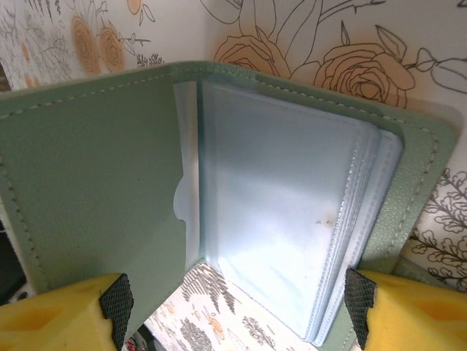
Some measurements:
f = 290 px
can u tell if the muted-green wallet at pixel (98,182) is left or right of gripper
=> Left.
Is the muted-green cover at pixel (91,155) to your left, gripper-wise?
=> Yes.
